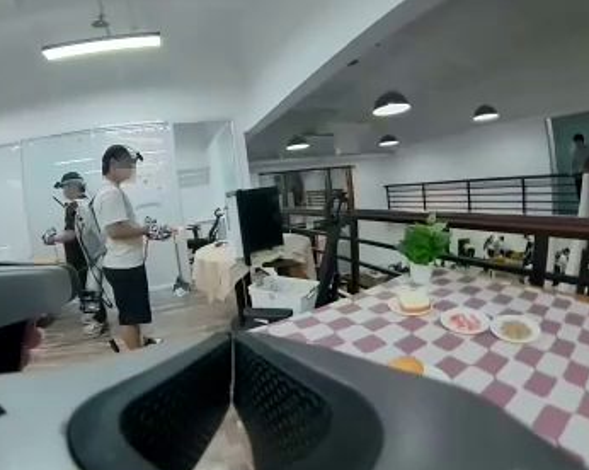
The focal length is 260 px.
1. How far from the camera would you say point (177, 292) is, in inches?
Its depth is about 126.2 in.
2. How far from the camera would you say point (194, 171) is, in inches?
Its depth is about 142.4 in.
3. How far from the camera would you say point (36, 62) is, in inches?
Its depth is about 76.8 in.
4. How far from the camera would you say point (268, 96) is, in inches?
Its depth is about 110.5 in.
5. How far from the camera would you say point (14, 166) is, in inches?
Its depth is about 83.9 in.
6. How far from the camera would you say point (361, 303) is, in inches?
Its depth is about 38.8 in.
